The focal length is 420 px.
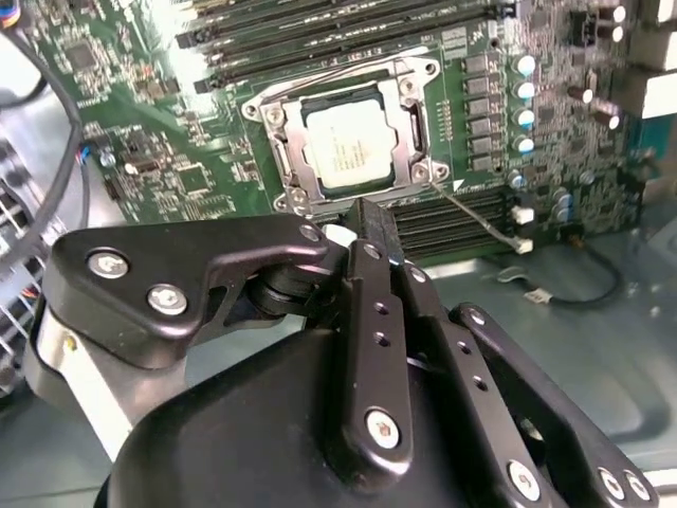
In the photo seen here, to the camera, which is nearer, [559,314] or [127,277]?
[127,277]

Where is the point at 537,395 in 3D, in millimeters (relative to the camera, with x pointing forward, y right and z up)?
(95, 46, -33)

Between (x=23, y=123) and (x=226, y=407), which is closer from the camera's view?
(x=226, y=407)

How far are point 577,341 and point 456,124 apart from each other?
0.125 meters

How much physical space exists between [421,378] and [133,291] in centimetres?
5.8

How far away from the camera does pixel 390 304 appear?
0.097m

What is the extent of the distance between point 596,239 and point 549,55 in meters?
0.117

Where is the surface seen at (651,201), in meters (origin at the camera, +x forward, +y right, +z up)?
(0.220, 0.166, 0.027)

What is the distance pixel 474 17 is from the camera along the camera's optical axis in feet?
0.641

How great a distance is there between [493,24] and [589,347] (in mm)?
160

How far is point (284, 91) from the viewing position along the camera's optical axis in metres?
0.212

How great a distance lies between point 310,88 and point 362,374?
17.5 cm

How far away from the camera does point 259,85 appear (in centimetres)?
21.2

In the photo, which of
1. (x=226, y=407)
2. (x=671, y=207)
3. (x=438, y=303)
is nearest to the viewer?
(x=226, y=407)

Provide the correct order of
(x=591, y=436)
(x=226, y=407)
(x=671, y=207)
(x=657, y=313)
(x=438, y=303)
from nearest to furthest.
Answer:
(x=226, y=407) → (x=591, y=436) → (x=438, y=303) → (x=657, y=313) → (x=671, y=207)

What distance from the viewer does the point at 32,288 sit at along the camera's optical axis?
0.832ft

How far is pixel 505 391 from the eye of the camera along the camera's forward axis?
10.1 cm

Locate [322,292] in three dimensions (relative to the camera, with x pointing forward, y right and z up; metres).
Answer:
(0.113, -0.004, -0.011)

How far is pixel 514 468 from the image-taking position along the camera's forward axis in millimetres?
65

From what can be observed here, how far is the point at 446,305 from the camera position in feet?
0.810

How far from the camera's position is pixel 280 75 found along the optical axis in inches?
8.24

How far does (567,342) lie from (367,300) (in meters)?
0.155

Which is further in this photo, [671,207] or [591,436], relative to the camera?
[671,207]
